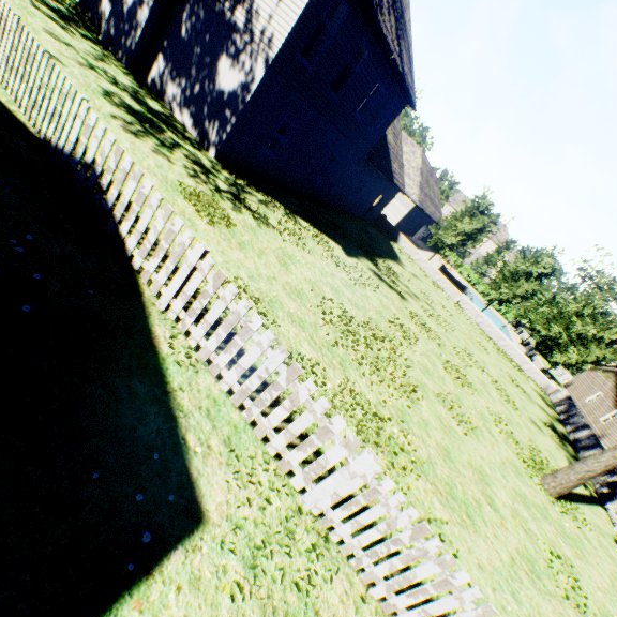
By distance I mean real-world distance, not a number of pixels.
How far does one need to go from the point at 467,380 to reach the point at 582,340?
765 inches

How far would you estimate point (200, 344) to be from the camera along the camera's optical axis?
505 centimetres

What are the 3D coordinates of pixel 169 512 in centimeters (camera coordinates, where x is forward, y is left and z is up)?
(337, 139, -204)

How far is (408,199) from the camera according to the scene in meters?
35.4

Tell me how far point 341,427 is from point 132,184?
15.5ft

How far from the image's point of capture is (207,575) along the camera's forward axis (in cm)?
321

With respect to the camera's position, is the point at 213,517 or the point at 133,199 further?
the point at 133,199

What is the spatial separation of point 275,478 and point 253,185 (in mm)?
11372

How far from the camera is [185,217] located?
7.95 metres

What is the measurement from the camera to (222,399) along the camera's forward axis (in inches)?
191

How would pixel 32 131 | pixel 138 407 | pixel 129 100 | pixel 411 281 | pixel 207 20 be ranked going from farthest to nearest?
pixel 411 281
pixel 207 20
pixel 129 100
pixel 32 131
pixel 138 407

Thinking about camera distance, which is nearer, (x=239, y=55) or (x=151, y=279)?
(x=151, y=279)

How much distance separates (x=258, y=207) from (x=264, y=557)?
1040cm

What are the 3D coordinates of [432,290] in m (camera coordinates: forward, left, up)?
(25.45, -9.09, 1.30)

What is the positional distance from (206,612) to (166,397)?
221 centimetres

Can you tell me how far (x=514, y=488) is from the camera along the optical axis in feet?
31.7

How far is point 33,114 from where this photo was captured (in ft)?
20.5

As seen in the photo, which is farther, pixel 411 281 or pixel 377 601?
pixel 411 281

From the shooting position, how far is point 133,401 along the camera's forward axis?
395 cm

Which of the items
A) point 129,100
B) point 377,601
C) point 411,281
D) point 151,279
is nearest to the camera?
point 377,601

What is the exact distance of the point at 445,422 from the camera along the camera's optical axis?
9.67 m

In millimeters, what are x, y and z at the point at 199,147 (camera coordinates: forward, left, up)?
(12394, 3930, 5800)

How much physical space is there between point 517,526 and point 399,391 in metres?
4.11
